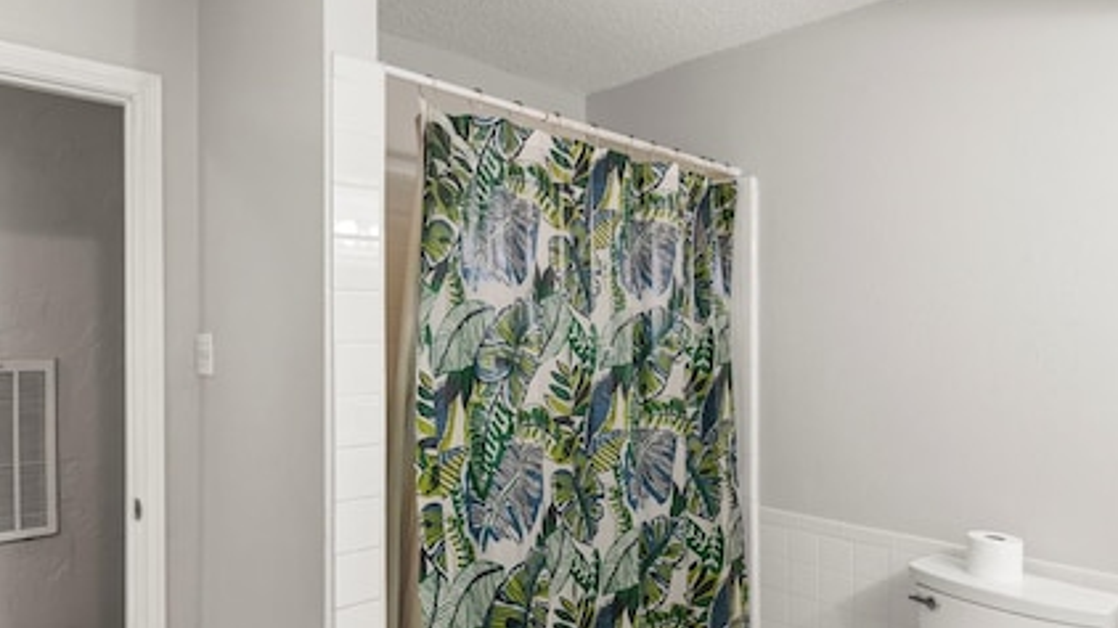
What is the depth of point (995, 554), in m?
1.952
